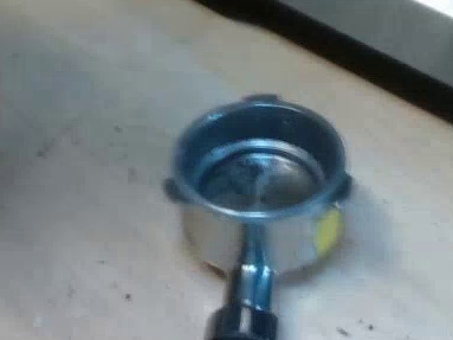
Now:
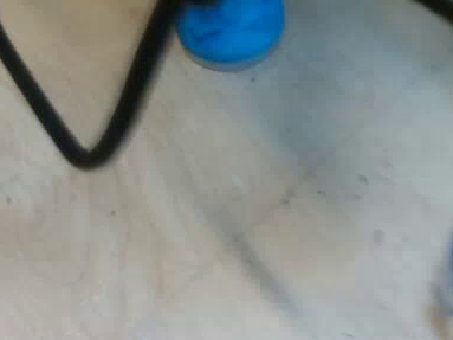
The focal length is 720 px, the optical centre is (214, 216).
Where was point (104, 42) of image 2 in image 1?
out of view
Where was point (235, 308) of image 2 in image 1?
out of view
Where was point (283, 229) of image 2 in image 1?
[37, 175]
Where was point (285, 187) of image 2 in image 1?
[41, 140]
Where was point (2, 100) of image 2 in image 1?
out of view
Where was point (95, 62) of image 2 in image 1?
out of view
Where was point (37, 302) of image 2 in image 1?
out of view
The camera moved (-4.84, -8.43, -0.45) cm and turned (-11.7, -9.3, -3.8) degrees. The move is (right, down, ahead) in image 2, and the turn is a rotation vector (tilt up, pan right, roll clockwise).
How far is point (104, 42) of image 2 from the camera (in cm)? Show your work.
In image 1: out of view, so can't triangulate
Depth by eye ≈ 34.5 cm
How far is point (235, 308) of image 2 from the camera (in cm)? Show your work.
In image 1: out of view, so can't triangulate
Depth by eye ≈ 28.0 cm
